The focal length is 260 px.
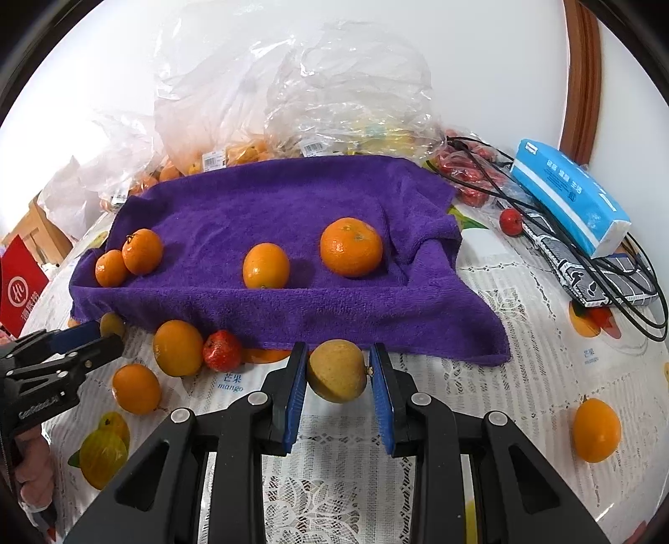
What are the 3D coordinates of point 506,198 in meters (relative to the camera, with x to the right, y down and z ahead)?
(0.175, -0.091, 0.218)

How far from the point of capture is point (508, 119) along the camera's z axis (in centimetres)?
32.9

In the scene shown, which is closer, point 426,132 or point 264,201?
point 426,132

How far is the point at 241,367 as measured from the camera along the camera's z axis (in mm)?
141

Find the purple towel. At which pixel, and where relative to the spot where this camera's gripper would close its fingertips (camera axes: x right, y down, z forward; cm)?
(293,201), offset (-5.0, -12.5, 13.1)

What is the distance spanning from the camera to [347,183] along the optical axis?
269mm

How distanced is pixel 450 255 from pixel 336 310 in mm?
88

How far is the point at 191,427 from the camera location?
61 mm

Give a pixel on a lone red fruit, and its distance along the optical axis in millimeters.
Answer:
(511, 222), 206 millimeters

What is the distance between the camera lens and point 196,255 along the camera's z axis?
8.20 inches

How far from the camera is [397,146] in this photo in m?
0.245

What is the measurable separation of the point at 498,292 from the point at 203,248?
0.253 m

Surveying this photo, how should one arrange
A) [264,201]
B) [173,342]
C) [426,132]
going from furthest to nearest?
[264,201], [426,132], [173,342]

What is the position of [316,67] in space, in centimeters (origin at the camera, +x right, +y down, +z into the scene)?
(-2.3, -22.3, 19.4)

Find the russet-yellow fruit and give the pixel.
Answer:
(337, 370)

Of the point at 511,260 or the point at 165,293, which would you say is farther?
the point at 511,260

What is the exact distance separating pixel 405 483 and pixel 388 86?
30.4 centimetres

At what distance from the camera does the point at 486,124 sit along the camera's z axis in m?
0.348

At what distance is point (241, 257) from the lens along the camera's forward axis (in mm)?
201

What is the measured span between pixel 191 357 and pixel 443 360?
0.144 metres

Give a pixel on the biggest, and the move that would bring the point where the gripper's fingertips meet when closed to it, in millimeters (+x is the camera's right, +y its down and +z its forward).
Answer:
(351, 247), offset (7, -60, 31)

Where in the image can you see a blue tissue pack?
(573, 197)
